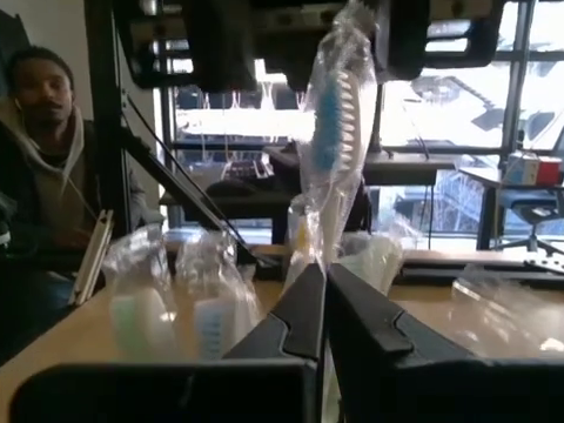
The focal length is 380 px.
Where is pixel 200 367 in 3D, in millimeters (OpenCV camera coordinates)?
(-7, 14, 35)

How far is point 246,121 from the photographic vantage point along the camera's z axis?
341.8cm

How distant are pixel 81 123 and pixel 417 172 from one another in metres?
1.018

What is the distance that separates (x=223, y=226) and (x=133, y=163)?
177 mm

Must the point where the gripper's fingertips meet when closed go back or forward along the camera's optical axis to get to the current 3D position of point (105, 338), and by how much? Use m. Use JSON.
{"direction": "forward", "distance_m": 0.334}

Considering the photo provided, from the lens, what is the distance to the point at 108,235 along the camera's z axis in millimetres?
593

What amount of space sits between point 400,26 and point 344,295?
131 millimetres

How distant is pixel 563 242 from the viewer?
2905 mm

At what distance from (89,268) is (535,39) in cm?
372.1

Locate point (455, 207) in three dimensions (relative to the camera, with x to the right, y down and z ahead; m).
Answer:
(1.400, -0.034, 3.011)

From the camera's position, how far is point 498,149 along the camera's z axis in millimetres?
3219

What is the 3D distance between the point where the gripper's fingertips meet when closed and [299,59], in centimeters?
12.4

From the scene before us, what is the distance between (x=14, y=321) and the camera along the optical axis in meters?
1.009

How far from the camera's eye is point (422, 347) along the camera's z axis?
0.060m

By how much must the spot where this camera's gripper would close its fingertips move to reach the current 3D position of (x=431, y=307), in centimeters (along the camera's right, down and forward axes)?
(19.6, 11.5, 41.3)

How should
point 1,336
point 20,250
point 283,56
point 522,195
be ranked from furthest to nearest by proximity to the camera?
point 522,195 → point 1,336 → point 20,250 → point 283,56

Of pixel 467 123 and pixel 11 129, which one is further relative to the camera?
pixel 467 123

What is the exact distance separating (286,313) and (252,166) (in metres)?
1.175

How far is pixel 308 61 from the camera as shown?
190 mm

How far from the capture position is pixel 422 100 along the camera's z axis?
3288 mm

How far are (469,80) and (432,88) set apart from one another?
0.303 metres

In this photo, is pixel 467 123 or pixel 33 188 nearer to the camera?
pixel 33 188

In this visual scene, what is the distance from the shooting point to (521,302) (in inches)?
20.99

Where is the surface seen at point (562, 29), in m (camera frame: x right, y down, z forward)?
(2.264, -1.469, 2.956)

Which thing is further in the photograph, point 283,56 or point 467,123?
point 467,123

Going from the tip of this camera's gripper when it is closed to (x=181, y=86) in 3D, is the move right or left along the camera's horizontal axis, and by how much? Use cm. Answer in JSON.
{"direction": "left", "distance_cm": 6.8}

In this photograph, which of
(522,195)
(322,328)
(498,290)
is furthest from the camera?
(522,195)
